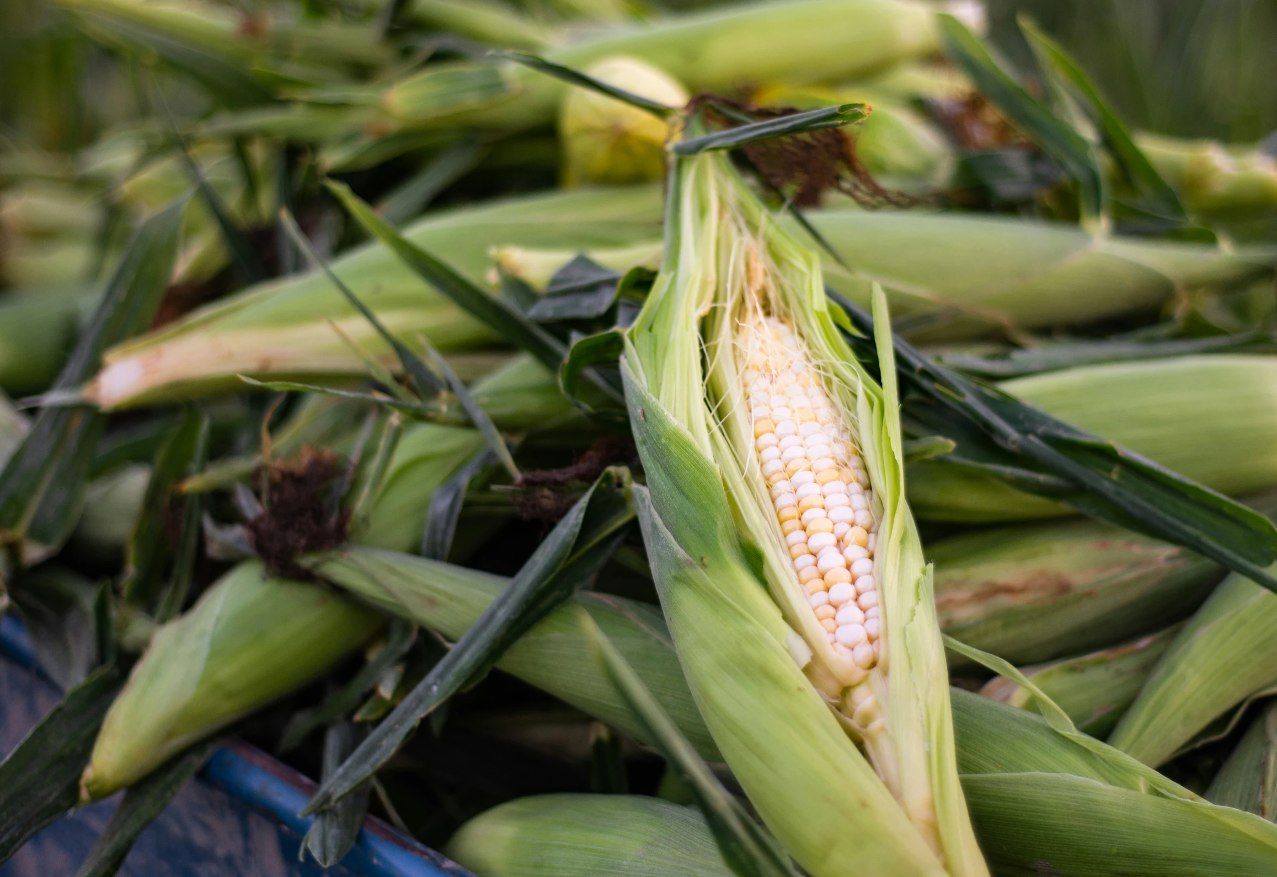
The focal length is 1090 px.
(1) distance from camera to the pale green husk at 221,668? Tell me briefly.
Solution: The pale green husk at 221,668 lies at roughly 16.8 inches from the camera.
